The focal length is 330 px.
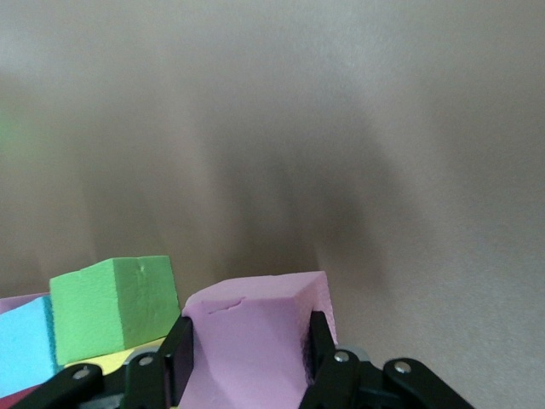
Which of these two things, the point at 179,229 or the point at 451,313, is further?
the point at 179,229

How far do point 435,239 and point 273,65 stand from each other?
17.8 cm

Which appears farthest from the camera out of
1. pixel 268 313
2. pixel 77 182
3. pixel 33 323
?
pixel 77 182

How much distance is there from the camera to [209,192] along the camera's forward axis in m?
0.268

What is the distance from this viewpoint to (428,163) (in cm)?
21.4

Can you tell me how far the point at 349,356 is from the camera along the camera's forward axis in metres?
0.113

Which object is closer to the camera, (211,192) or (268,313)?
(268,313)

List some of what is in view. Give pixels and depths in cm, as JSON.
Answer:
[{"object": "purple block", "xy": [255, 341], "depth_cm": 13.3}]

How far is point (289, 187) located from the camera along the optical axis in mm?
245

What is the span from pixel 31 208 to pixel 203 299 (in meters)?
0.299

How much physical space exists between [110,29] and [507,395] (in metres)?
0.444

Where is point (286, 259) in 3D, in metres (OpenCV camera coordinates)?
(0.009, 0.039, 0.238)

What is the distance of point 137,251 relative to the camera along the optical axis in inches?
11.23

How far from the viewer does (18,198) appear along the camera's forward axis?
0.350 metres

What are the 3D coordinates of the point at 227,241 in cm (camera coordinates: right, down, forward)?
(-3.6, 2.8, 25.6)

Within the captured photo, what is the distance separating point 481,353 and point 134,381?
0.618 ft

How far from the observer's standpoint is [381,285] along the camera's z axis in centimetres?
21.3

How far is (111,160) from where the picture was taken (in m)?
0.311
